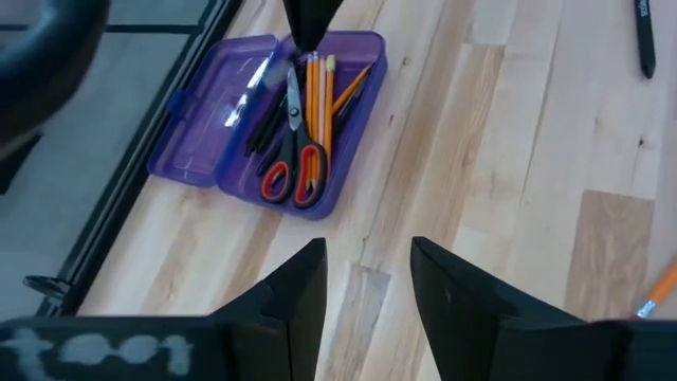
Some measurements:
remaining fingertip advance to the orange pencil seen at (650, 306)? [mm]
98 mm
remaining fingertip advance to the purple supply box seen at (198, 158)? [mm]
331 mm
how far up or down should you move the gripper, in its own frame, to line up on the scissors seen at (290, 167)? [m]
down: 0.040 m
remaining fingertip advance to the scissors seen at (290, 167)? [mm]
245 mm
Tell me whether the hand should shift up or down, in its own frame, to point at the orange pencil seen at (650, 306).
down
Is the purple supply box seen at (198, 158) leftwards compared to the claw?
yes
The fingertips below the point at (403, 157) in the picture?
yes
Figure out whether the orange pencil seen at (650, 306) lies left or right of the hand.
right
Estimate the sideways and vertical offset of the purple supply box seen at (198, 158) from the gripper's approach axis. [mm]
left: 194 mm, then down: 51 mm
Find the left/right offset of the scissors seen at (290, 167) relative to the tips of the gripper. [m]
left: 0.063 m
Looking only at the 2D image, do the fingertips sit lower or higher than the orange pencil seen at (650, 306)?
higher
